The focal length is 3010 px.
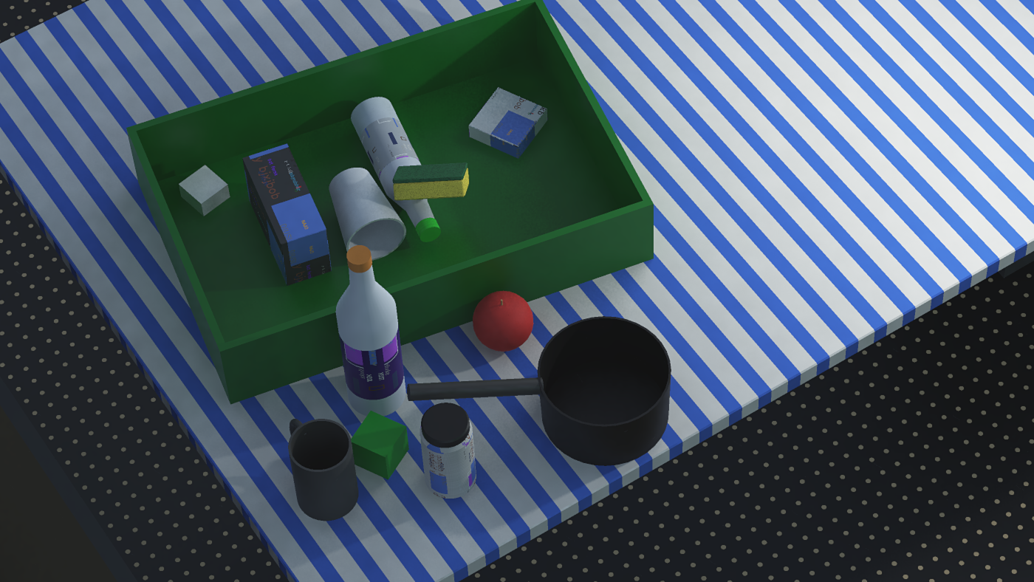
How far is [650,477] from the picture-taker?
4.844 meters

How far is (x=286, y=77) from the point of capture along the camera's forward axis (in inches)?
161.31

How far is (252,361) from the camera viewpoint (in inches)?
152.58

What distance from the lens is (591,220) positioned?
12.910 feet

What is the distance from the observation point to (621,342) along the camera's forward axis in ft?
12.820

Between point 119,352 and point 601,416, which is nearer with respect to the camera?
point 601,416

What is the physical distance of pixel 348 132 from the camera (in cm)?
418.8

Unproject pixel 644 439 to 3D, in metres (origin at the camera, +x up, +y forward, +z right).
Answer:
(-0.188, 3.830, 0.162)

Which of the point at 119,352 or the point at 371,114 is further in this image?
the point at 119,352

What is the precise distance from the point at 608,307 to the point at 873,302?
351 millimetres

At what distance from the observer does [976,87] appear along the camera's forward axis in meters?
4.199

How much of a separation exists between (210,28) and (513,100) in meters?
0.469

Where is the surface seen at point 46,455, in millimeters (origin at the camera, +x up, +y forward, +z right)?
(-201, 3686, -575)

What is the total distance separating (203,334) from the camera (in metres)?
3.971

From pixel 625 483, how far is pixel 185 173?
30.71 inches

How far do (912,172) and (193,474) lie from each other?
138.8 cm

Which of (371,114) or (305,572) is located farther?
(371,114)
